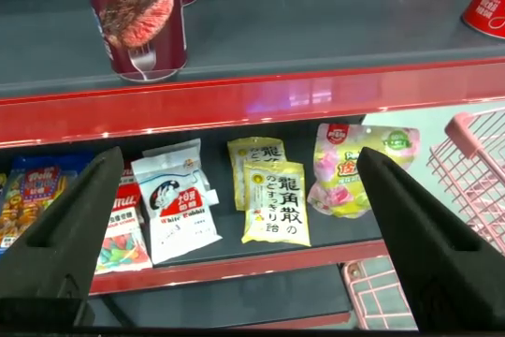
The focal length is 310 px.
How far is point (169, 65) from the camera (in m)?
0.244
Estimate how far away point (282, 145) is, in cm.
75.2
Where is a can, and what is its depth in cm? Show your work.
Position in the image: (139, 23)
Endpoints: (104, 43), (184, 35)
Size in the image = √((184 - 104)² + (43 - 35)²) = 80 px
Physical size ≈ 6.0 cm
Depth = focal length × physical size / size in the image = 310 × 6.0 / 80 = 23.2 cm
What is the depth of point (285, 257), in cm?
60.8
